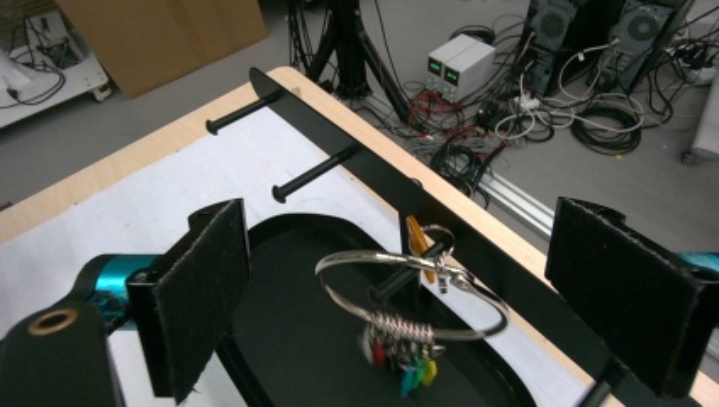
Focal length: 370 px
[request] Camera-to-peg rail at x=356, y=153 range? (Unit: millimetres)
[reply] 171 mm
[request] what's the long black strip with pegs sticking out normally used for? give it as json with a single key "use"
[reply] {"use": "hanging things up"}
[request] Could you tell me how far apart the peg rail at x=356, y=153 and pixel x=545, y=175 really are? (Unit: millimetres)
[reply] 1229 mm
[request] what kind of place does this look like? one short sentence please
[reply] it looks like a robotics lab or workshop, with cables and electronics on a grey floor.
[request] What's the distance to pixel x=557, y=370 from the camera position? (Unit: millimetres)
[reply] 279 mm
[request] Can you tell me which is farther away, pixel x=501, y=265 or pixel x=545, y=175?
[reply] Pixel x=545, y=175
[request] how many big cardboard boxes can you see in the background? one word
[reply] one
